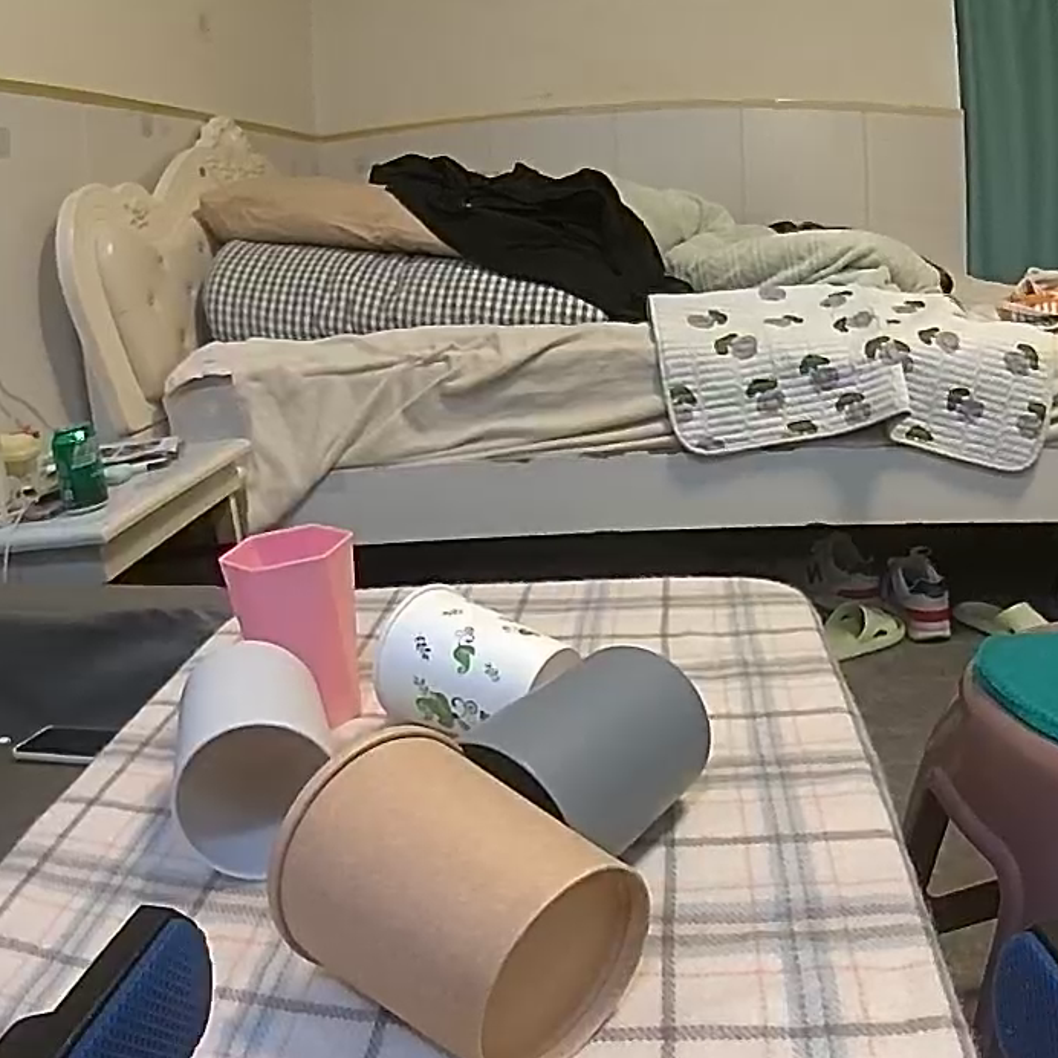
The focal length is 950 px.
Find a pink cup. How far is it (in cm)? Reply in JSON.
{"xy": [294, 598], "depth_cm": 43.3}
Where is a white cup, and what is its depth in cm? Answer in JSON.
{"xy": [246, 752], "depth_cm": 35.0}
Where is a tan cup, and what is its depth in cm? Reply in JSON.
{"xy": [456, 919], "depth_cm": 23.6}
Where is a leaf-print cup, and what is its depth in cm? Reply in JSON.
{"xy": [464, 658], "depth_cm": 42.1}
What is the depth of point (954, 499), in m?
1.506
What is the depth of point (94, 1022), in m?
0.078
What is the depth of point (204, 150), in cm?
180.7
